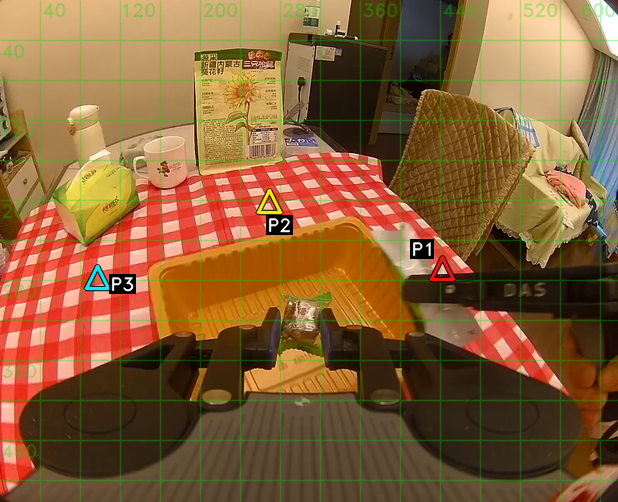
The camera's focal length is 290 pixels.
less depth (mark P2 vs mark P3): mark P3
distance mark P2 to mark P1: 32.2 centimetres
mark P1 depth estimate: 43.0 centimetres
